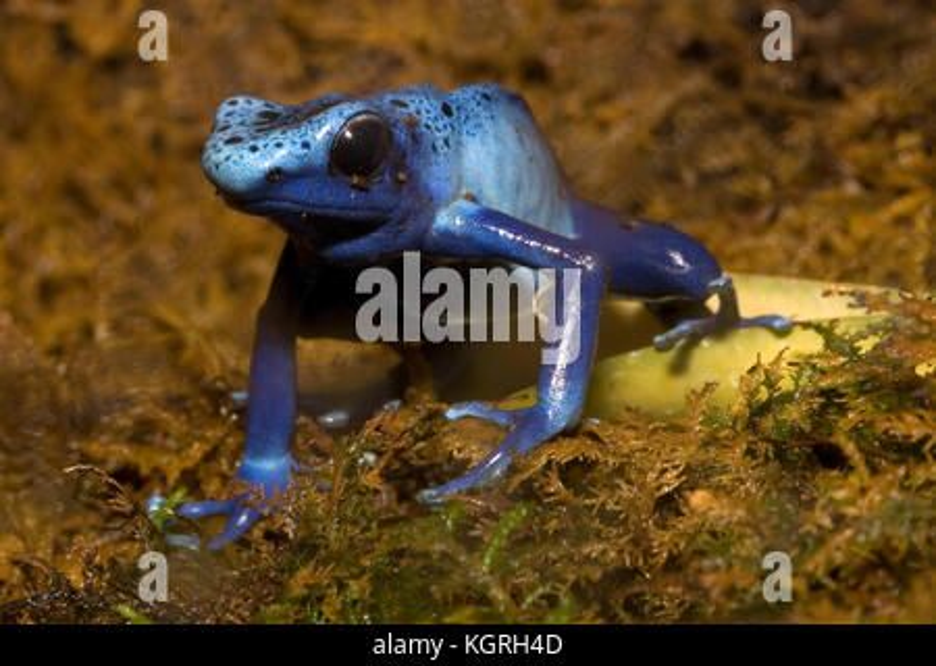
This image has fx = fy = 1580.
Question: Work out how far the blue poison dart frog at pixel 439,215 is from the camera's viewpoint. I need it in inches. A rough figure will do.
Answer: 4 in.

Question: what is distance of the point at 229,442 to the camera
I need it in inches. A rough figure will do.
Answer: Roughly 5 in from the viewpoint.

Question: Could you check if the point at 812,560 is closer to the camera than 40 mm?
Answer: No

